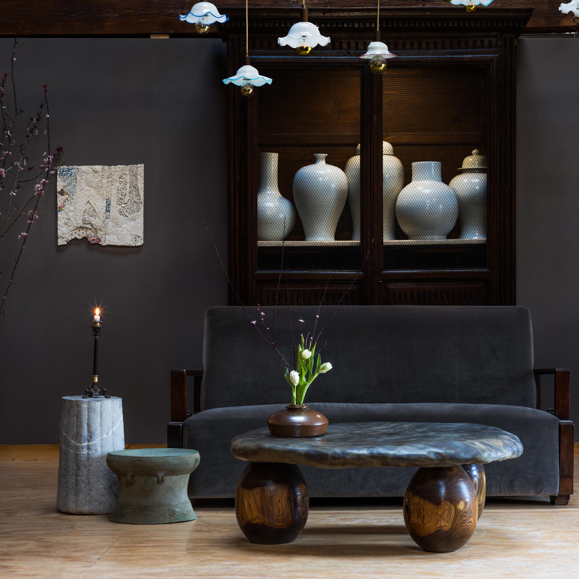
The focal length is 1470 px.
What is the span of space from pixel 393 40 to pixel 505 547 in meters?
3.80

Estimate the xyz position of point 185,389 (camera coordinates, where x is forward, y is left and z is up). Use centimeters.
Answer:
(627, 45, -43)

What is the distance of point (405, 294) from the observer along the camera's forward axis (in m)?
7.87

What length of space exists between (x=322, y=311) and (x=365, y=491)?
146cm

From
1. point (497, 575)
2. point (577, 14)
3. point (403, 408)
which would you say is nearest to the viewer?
point (497, 575)

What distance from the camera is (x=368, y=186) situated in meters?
7.86

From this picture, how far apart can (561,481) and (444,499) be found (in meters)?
1.70

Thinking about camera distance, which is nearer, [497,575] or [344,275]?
[497,575]

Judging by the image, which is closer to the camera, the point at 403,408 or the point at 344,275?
the point at 403,408

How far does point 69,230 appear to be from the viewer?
8539mm

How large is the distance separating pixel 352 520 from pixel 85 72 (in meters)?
3.97

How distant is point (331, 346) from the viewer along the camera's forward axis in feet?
23.1

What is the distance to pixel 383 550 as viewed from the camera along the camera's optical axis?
4.73 meters

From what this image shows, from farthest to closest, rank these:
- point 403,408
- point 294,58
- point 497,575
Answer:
1. point 294,58
2. point 403,408
3. point 497,575

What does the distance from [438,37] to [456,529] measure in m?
3.95

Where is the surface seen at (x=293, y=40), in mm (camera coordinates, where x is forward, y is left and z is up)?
(5414, -16, 916)

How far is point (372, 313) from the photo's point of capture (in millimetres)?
7191

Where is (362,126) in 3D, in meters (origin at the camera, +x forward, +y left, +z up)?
(7.88, -0.39, 0.87)

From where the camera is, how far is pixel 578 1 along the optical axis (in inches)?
209

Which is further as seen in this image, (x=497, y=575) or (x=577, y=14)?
(x=577, y=14)

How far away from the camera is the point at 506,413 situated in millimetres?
6129

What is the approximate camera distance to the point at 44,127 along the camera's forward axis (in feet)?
28.1

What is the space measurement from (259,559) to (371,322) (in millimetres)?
2709
